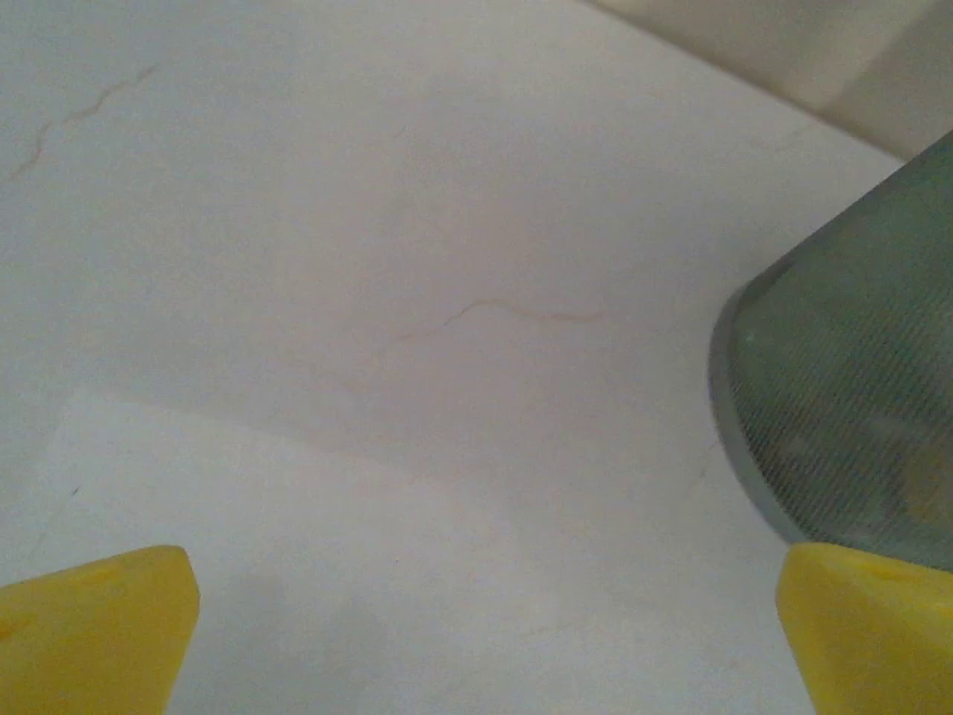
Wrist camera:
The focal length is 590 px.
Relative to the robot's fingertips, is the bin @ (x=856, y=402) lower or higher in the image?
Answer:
higher
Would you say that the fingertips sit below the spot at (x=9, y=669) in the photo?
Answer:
no
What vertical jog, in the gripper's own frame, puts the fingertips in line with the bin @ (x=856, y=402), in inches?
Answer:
down 2.5 inches
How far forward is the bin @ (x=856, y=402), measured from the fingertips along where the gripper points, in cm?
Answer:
16.4 centimeters
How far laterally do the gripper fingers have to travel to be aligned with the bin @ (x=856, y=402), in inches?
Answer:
right 6.8 inches
